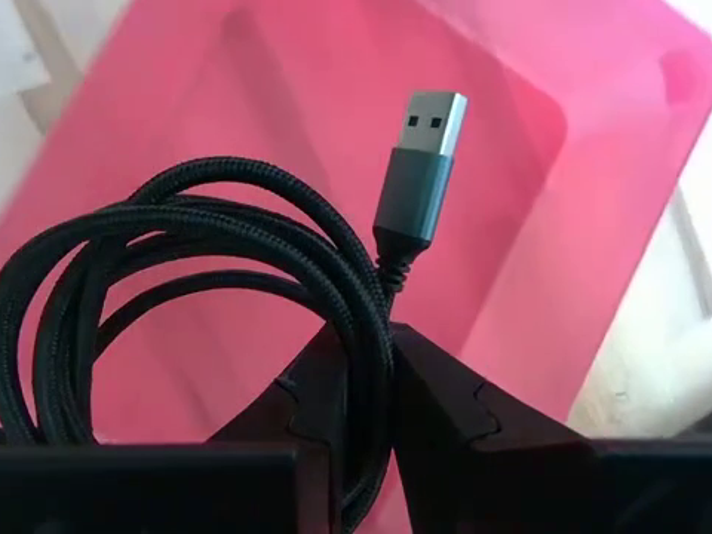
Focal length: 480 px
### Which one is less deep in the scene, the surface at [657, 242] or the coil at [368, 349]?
the coil at [368, 349]

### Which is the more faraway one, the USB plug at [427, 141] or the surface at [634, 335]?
the surface at [634, 335]

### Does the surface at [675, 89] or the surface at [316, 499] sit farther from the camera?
the surface at [675, 89]

